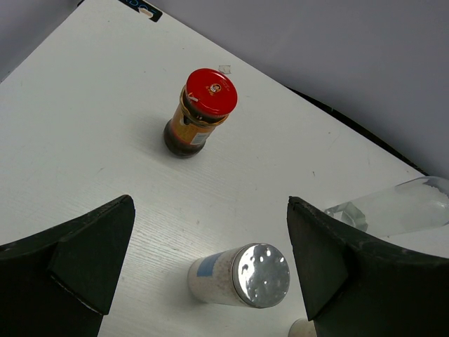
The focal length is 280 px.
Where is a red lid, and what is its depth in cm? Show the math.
Position in the image: (208, 86)
Opposite edges: (189, 77), (233, 107)
Span in the image = √((233 - 189)² + (107 - 77)²) = 53 px
Real span ≈ 6.3 cm
Distance from the camera = focal length · real span / span in the image = 280 · 6.3 / 53 = 33.3 cm
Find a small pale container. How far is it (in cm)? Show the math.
Position in the image: (248, 275)
Opposite edges: (238, 248), (238, 305)
Span in the image = 305 - 248 = 57 px
Real span ≈ 5.3 cm
Distance from the camera = focal length · real span / span in the image = 280 · 5.3 / 57 = 26.0 cm
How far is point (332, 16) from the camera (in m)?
0.483
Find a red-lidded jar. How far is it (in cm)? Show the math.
Position in the image: (208, 100)
Opposite edges: (179, 101), (216, 126)
Span in the image = √((216 - 179)² + (126 - 101)²) = 45 px
Real span ≈ 5.4 cm
Distance from the camera = focal length · real span / span in the image = 280 · 5.4 / 45 = 33.6 cm
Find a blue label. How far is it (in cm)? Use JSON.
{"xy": [206, 267], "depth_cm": 31.9}
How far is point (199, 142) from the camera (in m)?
0.394
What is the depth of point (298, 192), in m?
0.500
